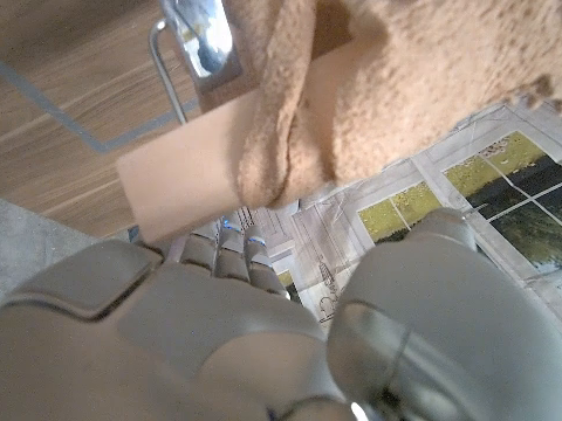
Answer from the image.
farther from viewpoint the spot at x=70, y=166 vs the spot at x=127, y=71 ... the spot at x=70, y=166
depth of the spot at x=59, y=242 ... 53.9 cm
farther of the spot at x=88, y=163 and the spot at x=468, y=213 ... the spot at x=468, y=213
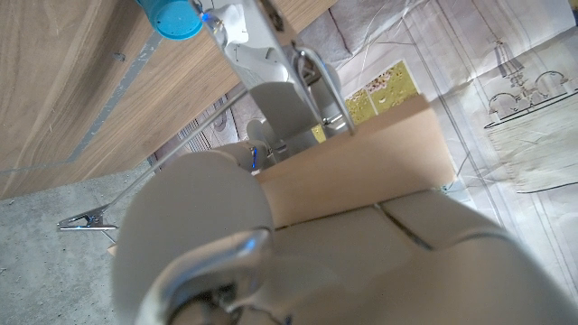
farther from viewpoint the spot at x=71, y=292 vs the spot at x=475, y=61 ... the spot at x=71, y=292
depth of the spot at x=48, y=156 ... 45.6 cm
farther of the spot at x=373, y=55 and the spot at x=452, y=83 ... the spot at x=373, y=55
